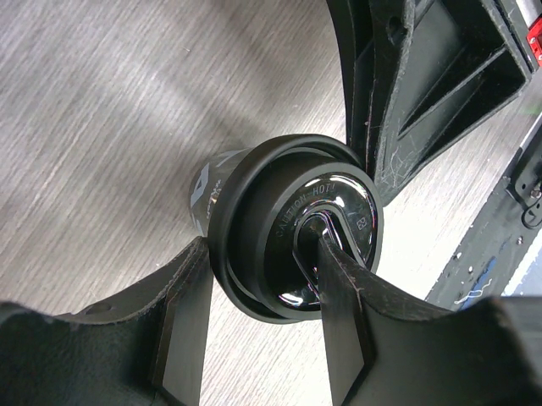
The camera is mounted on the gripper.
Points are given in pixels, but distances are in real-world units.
Query: How far is it from the spot at pixel (200, 375) over to the spot at pixel (90, 153)?
Result: Around 138 mm.
Query: Find the real distance, not the image one, between the spot at pixel (282, 13) and the spot at pixel (261, 374).
Result: Around 271 mm.
Query: Is it the case that the spot at pixel (200, 375) is closer to the camera than the spot at pixel (16, 293)?
Result: Yes.
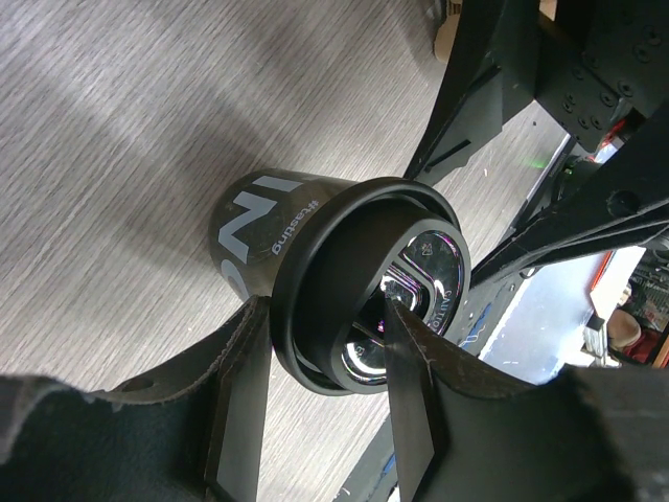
Query: How far is it from the spot at pixel (566, 154) over to the spot at pixel (51, 245)?
Result: Around 491 mm.
Query: Find the real distance, not the image one, between the spot at pixel (558, 23) and the spot at pixel (194, 15).
Result: Around 143 mm.
